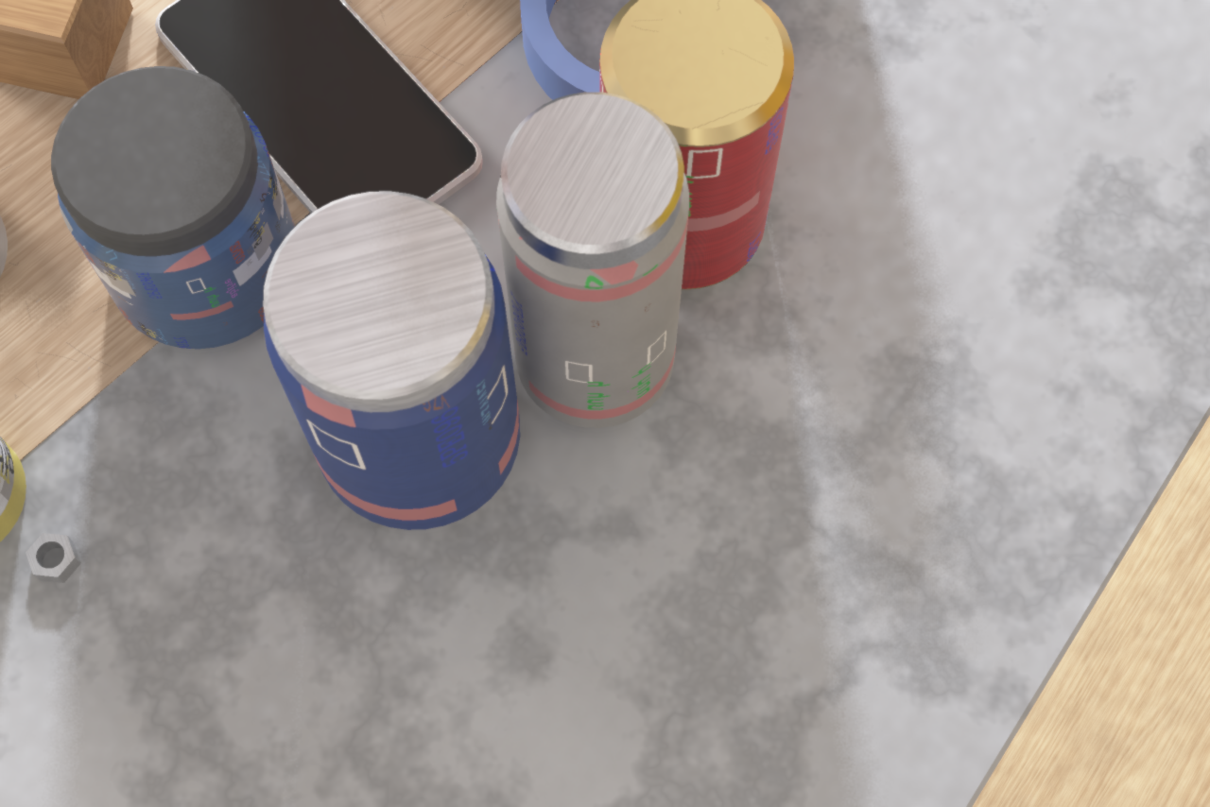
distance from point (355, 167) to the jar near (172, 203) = 5 inches
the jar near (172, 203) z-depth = 24 inches
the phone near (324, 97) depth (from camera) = 28 inches
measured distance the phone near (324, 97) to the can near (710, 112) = 8 inches
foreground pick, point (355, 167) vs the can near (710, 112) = the can near (710, 112)
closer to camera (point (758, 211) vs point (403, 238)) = point (403, 238)
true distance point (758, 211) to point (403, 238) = 6 inches
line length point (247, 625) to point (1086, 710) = 43 inches
